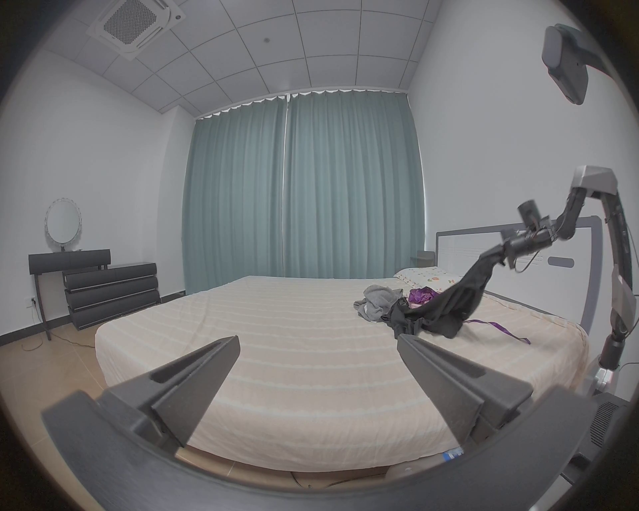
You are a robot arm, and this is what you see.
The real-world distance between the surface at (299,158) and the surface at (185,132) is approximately 2.01 m.
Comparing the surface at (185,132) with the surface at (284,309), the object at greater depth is the surface at (185,132).
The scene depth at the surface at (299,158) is 1.92 m.
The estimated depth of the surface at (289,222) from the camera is 1.98 m.
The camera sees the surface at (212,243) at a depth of 2.12 m.
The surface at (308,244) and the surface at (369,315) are 1.38 m apart.
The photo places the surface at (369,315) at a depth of 0.70 m.
